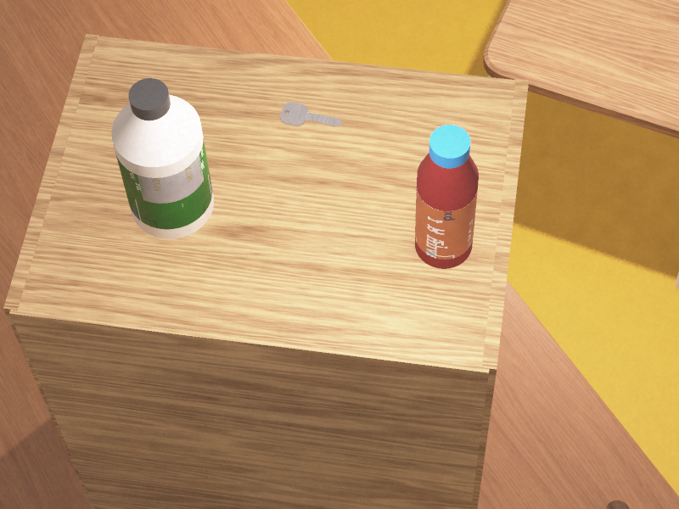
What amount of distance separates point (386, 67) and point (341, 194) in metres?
0.14

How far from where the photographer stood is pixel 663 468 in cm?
255.5

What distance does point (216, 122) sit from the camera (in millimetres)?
1315

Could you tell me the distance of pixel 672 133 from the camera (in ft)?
7.75

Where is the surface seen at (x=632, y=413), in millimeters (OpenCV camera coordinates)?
(499, 271, 2608)

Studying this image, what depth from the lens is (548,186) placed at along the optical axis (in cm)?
284.9

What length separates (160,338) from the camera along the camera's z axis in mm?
1220

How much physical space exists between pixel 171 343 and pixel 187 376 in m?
0.06

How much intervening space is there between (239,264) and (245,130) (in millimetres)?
133

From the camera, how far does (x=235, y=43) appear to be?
81.47 inches

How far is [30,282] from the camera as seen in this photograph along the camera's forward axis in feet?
4.06

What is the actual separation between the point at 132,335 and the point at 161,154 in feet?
0.51

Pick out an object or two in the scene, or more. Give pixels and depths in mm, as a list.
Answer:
- bottle (163, 161): 1165 mm

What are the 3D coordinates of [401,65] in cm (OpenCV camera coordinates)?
(12.0, -37.0, 300.2)

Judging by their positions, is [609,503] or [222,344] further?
[609,503]

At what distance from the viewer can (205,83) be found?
1.34m

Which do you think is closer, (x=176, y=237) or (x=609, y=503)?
(x=176, y=237)

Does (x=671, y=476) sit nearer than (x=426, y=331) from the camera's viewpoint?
No
